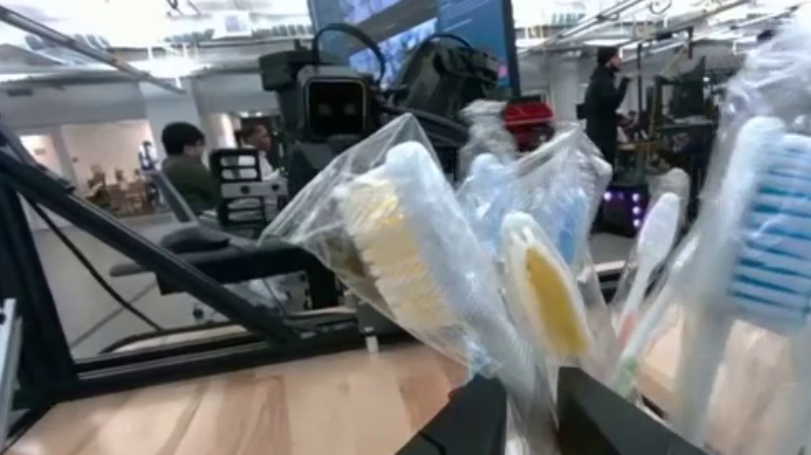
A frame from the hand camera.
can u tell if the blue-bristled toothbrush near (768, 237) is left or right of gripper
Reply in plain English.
Confirmed: right.
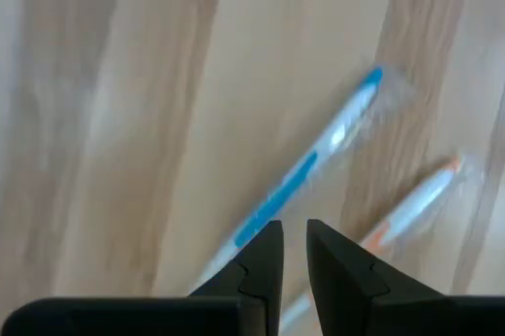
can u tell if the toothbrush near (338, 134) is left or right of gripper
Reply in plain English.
Confirmed: right.
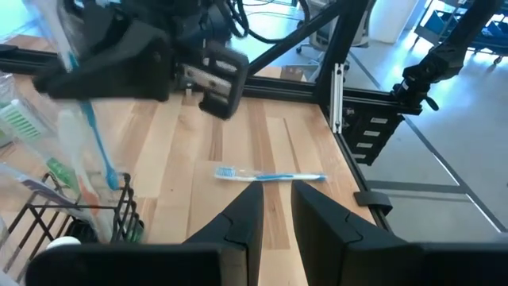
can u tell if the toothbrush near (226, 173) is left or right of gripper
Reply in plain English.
Confirmed: left.
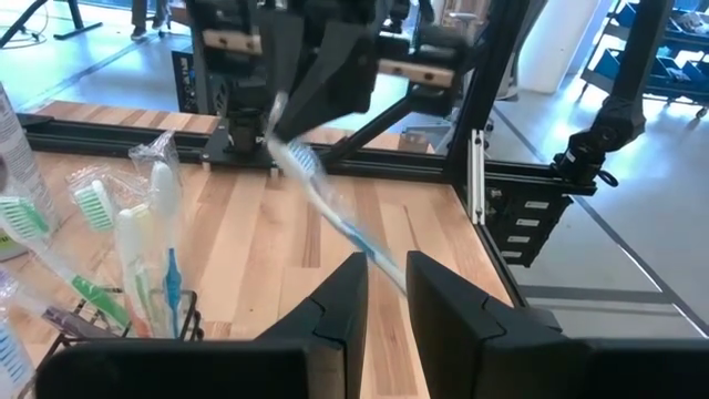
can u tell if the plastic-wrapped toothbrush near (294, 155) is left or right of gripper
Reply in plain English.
Confirmed: left.
